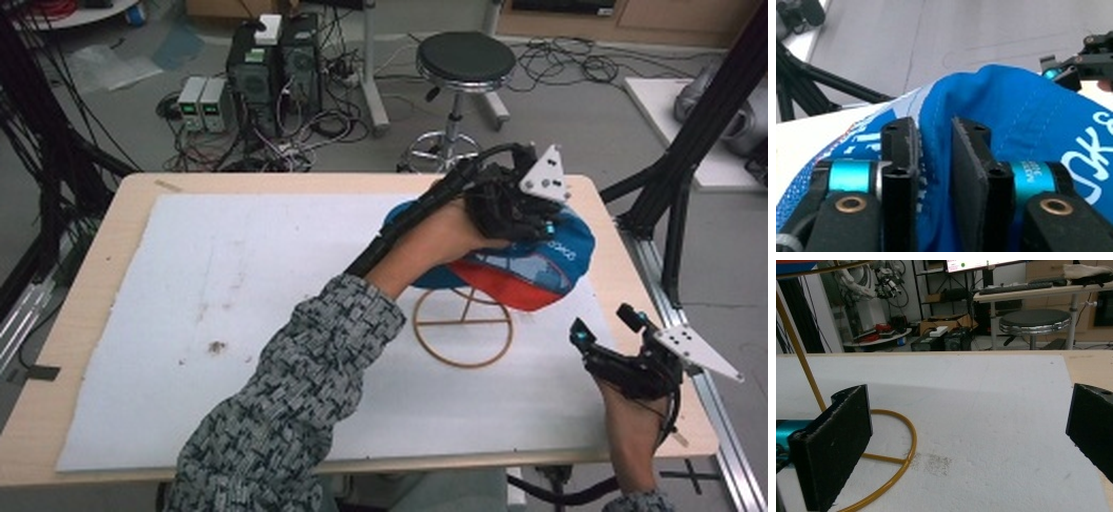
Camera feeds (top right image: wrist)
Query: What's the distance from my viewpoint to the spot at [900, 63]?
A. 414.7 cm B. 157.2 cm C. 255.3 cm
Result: B
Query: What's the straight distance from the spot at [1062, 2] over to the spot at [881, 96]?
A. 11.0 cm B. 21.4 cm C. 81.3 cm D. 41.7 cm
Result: C
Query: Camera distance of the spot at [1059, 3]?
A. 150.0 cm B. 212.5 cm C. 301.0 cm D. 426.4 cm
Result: A
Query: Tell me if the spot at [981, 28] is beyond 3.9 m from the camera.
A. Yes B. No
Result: B
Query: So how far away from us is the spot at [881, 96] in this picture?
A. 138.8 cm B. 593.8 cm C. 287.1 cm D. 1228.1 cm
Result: A
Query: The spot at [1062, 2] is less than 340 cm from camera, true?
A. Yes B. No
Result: A
